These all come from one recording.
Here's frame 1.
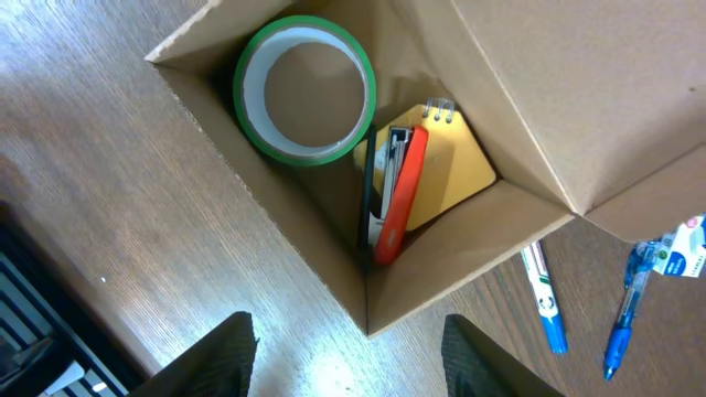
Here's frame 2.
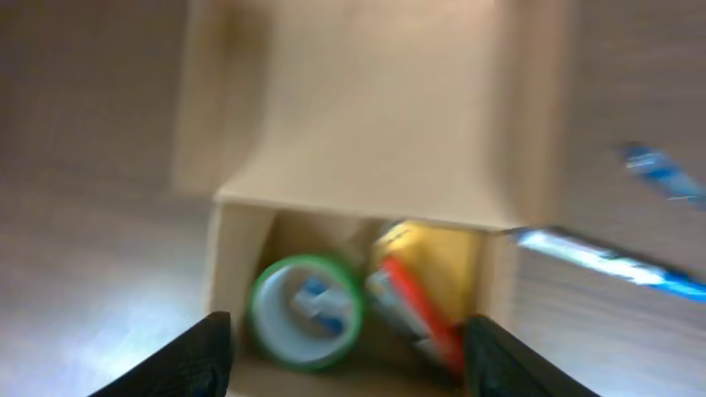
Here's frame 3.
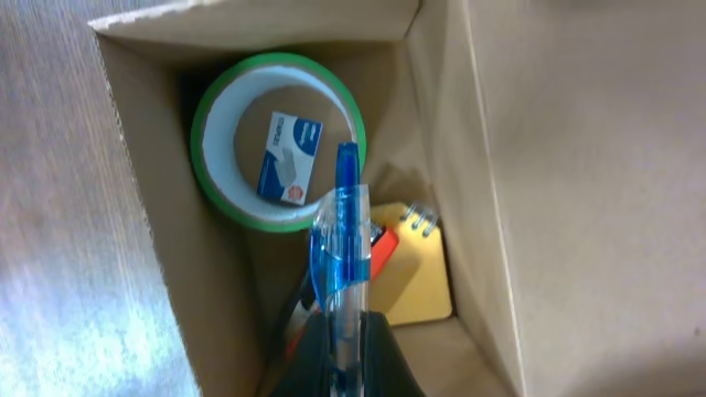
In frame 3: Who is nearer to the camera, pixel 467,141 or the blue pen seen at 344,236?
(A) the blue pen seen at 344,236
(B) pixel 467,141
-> (A) the blue pen seen at 344,236
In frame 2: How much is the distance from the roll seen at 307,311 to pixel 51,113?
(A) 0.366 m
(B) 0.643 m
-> (A) 0.366 m
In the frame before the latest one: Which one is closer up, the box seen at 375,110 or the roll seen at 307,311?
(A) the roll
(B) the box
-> (B) the box
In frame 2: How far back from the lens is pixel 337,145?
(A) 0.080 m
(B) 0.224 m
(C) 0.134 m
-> (B) 0.224 m
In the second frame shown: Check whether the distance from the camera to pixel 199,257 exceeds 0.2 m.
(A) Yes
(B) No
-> (A) Yes
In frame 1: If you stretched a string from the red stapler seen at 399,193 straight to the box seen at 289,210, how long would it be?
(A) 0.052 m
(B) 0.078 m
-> (B) 0.078 m
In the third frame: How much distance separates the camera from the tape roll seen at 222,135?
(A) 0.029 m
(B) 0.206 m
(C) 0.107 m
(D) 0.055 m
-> (B) 0.206 m
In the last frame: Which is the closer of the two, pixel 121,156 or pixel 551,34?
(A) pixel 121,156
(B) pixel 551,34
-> (B) pixel 551,34
